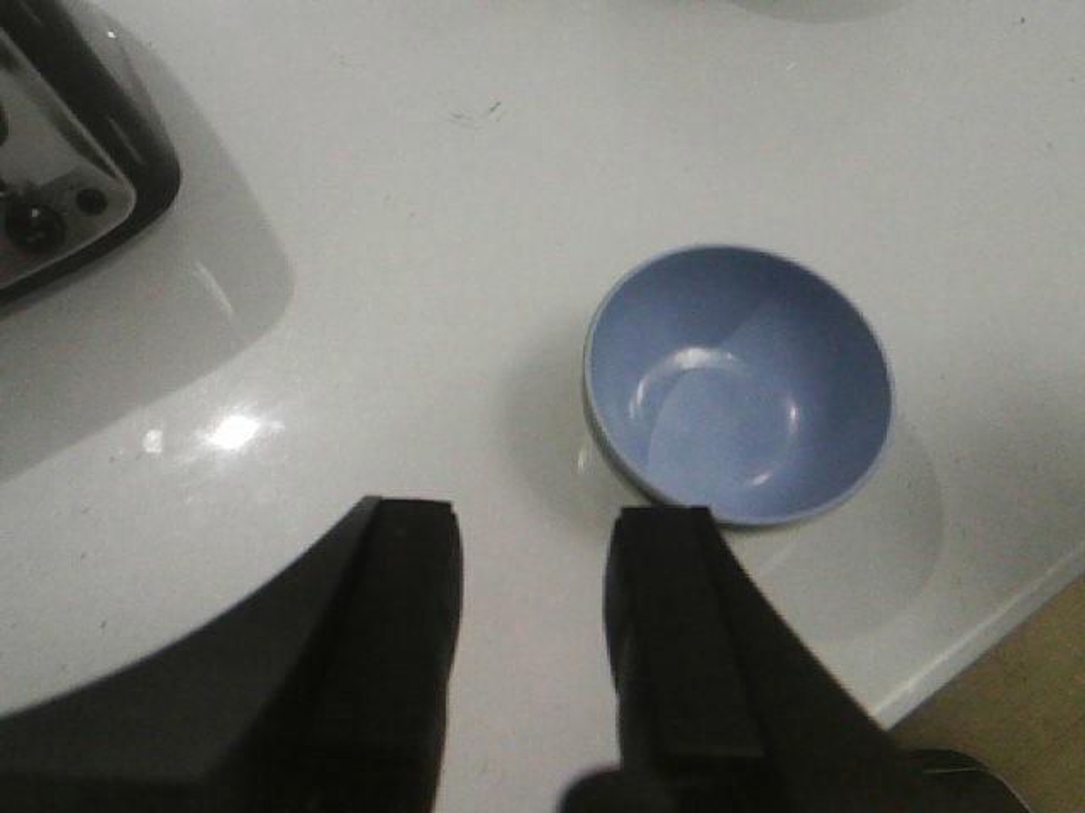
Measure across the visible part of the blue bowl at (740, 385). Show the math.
True size ≈ 13.1 cm
Opposite edges: (585, 385), (890, 385)
Size in pixels = 890 − 585 = 305 px
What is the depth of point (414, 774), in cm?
7.6
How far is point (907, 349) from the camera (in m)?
0.436
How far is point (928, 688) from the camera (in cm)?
36.7
